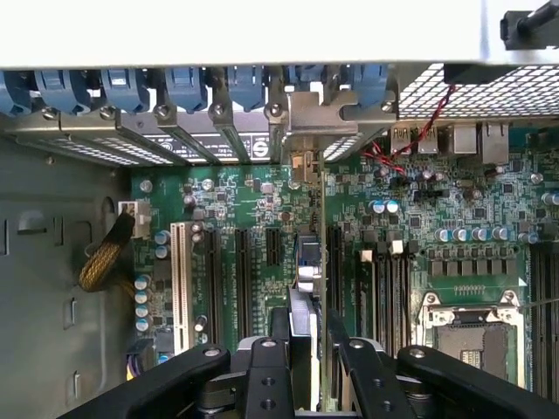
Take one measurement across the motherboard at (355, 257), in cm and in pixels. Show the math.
Actual size ≈ 27.7 cm
Edge pixels: (134, 257), (534, 257)
Size in pixels = 534 − 134 = 400 px
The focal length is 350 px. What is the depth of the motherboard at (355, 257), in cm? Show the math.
Distance from the camera = focal length × actual size / size in pixels = 350 × 27.7 / 400 = 24.2 cm
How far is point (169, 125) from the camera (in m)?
0.125
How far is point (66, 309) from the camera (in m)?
0.172
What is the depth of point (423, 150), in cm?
21.9
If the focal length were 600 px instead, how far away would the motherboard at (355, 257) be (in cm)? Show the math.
Distance from the camera = focal length × actual size / size in pixels = 600 × 27.7 / 400 = 41.5 cm
